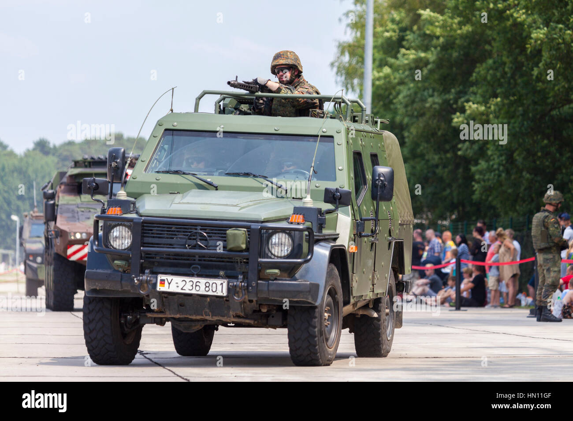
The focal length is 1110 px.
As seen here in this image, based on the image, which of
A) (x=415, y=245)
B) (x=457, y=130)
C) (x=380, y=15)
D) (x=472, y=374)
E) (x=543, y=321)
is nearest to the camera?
(x=472, y=374)

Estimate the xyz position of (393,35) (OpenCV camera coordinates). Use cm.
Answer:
(473, -773, 4919)

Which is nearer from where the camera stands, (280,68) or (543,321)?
(280,68)

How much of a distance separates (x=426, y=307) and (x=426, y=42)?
2065 centimetres

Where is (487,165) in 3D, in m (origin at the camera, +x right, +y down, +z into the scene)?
(5.86, -1.30, 32.38)

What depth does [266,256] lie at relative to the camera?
9.30 metres

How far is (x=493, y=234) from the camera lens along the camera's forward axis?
25.3m

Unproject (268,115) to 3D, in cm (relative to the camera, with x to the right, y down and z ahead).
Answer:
(-19, -100, 1177)

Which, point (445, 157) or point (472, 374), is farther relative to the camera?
point (445, 157)

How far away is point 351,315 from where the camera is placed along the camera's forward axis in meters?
11.9

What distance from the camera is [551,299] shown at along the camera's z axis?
18.0 metres

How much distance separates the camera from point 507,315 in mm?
20500

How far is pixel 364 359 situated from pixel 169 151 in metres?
2.97

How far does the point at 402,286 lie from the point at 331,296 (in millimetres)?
3651

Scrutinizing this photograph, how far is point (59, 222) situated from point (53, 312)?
5.35ft

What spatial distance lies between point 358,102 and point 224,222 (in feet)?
11.0

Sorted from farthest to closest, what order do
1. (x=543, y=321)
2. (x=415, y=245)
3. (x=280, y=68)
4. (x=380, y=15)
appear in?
1. (x=380, y=15)
2. (x=415, y=245)
3. (x=543, y=321)
4. (x=280, y=68)

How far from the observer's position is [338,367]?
32.8 ft

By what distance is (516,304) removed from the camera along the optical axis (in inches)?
962

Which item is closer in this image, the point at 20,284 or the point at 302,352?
the point at 302,352

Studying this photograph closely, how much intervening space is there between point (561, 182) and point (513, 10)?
470 centimetres

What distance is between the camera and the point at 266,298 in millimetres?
9359

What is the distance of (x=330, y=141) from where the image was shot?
422 inches
